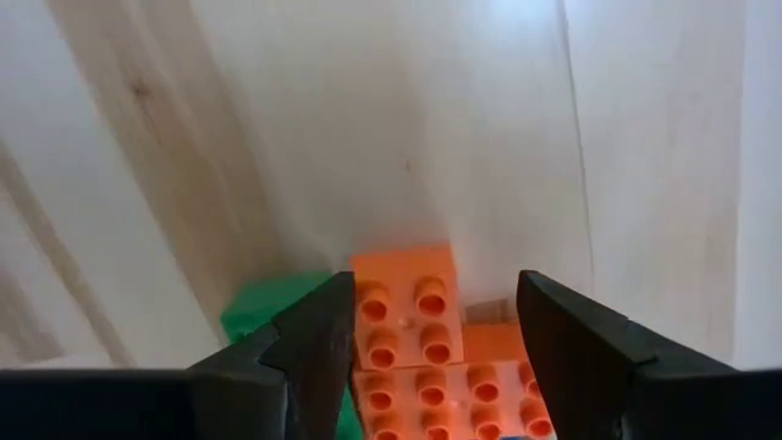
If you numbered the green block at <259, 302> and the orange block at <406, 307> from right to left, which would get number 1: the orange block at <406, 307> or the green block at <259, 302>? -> the orange block
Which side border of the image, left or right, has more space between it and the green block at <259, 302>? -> right
